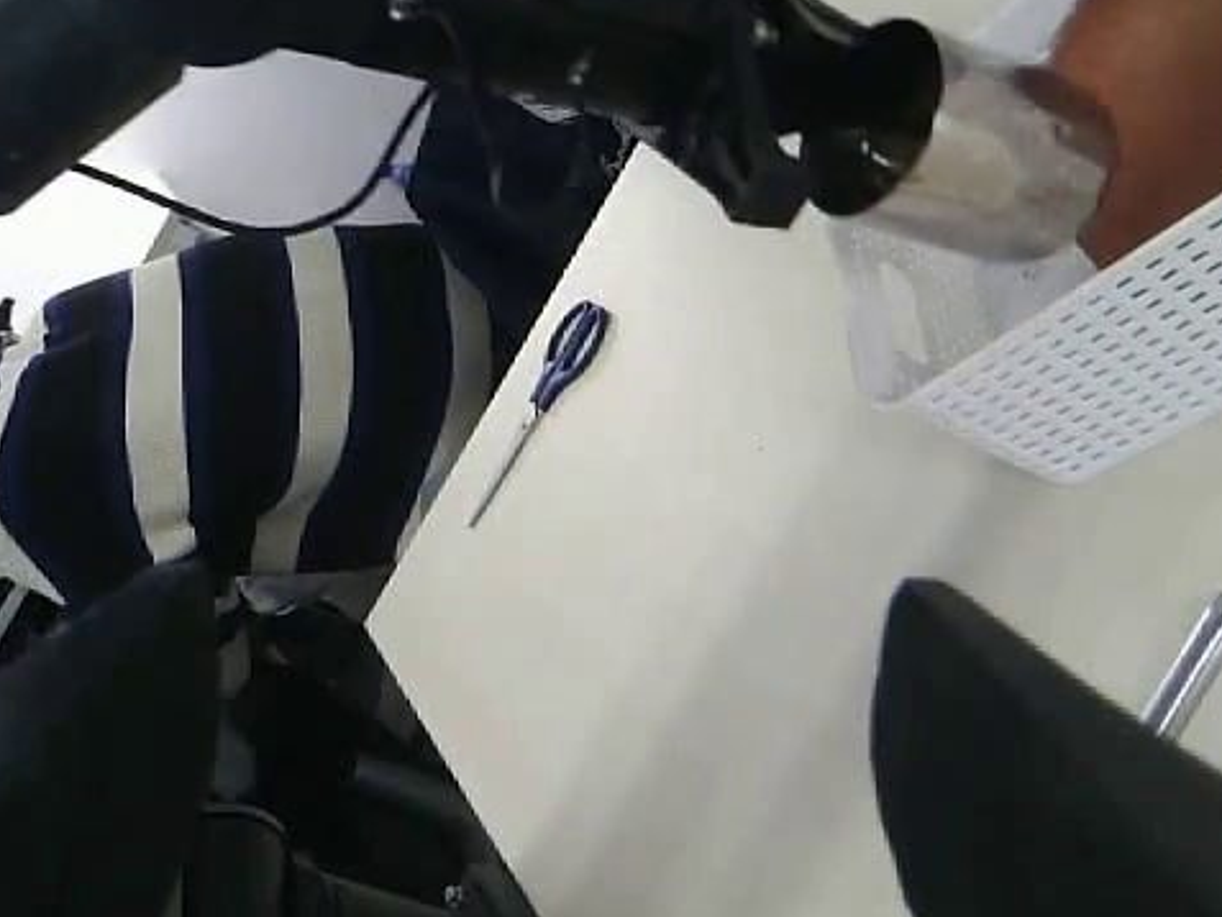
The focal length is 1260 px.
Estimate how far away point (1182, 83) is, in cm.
45.7
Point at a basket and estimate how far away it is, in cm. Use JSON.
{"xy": [1061, 365], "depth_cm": 41.8}
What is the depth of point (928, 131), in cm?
39.6
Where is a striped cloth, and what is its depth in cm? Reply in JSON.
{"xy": [257, 403], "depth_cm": 123.3}
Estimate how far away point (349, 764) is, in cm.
150.5
